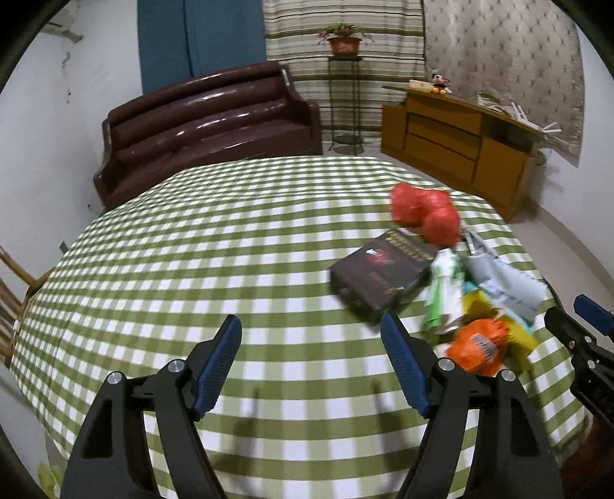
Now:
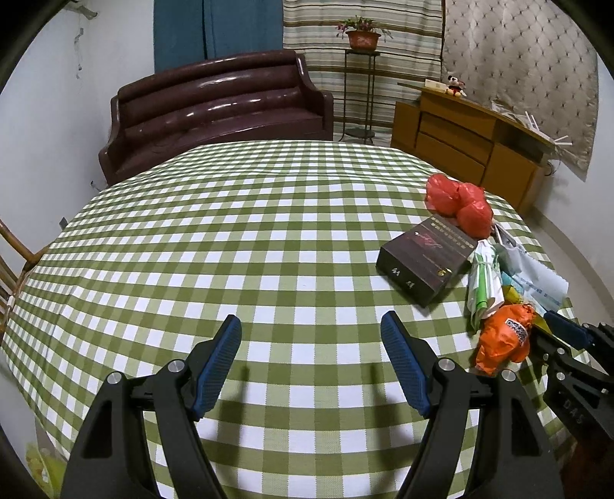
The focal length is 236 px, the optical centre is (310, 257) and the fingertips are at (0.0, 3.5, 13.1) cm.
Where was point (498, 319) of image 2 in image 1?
[464, 333]
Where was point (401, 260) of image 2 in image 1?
[350, 279]
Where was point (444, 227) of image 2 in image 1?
[401, 240]
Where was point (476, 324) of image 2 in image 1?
[433, 341]
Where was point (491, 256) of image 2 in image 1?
[450, 268]
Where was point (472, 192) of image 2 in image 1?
[435, 199]
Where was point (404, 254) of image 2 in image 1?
[353, 273]
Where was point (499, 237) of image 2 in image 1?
[470, 242]
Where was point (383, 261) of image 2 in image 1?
[335, 280]
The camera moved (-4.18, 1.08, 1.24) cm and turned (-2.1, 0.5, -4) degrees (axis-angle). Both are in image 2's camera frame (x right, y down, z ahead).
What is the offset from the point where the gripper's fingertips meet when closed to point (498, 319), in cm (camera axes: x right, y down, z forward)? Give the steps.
Match in image 1: (464, 333)
Lens distortion: too large to triangulate
Depth ≈ 11.5 cm
Right of the camera ≈ 12.5 cm
Down from the camera ≈ 4.1 cm
Offset = (right, down, depth) - fingertips = (12.5, 4.1, 11.5) - (0.0, 3.5, 13.1) = (12.5, 0.6, -1.6) cm
Between the fingers? no
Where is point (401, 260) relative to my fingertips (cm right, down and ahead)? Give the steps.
Match in image 1: (350, 279)
Lens distortion: too large to triangulate
Depth ≈ 16.6 cm
Right of the camera ≈ 6.8 cm
Down from the camera ≈ 0.2 cm
Offset = (right, down, depth) - fingertips = (6.8, 0.2, 16.6) - (0.0, 3.5, 13.1) = (6.8, -3.3, 3.5) cm
Between the fingers? no
